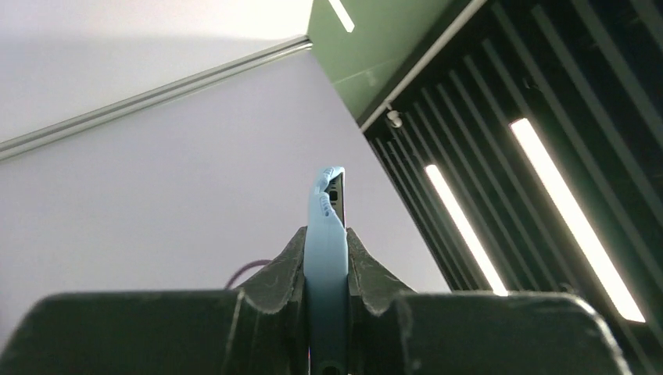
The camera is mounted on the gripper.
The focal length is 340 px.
[request] The spot at <578, 108> further away than the spot at <99, 138>?
[reply] Yes
[request] How much farther off is the spot at <560, 73> than the spot at <139, 64> in cm? Use a full sentence.
[reply] The range offset of the spot at <560, 73> beyond the spot at <139, 64> is 84 centimetres.
[request] At what distance from the camera does the spot at <521, 230> appear in cm? Use a full sentence.
[reply] From the look of it, the spot at <521, 230> is 210 centimetres from the camera.
[request] Estimate the camera's range to the spot at <320, 265>. (in cm) Use a full sentence.
[reply] The camera depth at the spot at <320, 265> is 10 centimetres.
[request] camera to the spot at <616, 320> distance pls
(in cm) Use a full sentence.
[reply] The camera is separated from the spot at <616, 320> by 184 centimetres.
